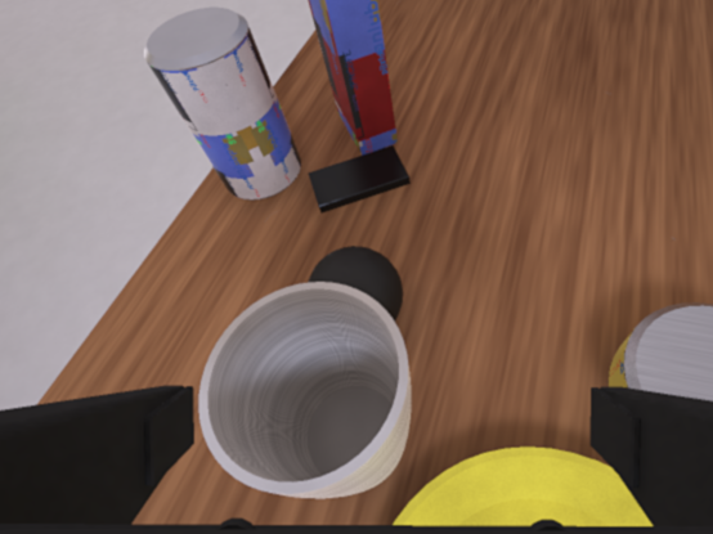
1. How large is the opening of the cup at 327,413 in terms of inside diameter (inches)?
3
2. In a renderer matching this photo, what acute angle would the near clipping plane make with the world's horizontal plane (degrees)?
35
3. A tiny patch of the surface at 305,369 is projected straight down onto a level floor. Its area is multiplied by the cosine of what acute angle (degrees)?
83
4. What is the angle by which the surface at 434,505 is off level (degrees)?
40
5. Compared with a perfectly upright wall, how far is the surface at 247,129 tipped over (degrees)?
0
